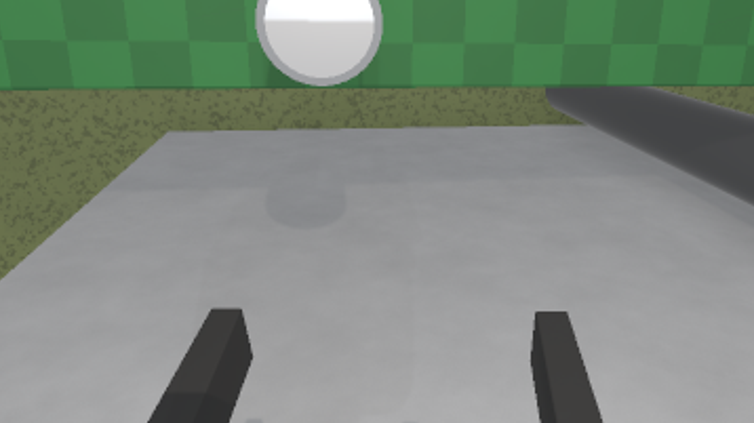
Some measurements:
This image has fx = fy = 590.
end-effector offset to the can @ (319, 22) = Left by 4 cm, up by 1 cm, forward by 16 cm.
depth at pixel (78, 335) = 41 cm.
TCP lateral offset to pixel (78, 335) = Left by 24 cm.
